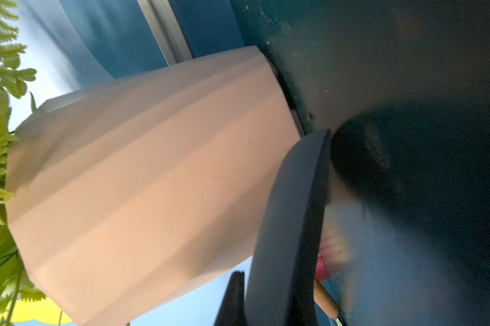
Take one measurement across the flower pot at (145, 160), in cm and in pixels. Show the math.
Physical span ≈ 18.0 cm
Opposite edges: (16, 241), (296, 128)
Apparent span = √((296 - 16)² + (241 - 128)²) = 302 px
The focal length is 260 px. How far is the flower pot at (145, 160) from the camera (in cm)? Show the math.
Depth = focal length · physical span / apparent span = 260 · 18.0 / 302 = 15.5 cm
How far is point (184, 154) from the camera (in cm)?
16.1
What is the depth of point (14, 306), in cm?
19.0
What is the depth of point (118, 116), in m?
0.165
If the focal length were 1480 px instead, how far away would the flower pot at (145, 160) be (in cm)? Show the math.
Depth = focal length · physical span / apparent span = 1480 · 18.0 / 302 = 88.2 cm
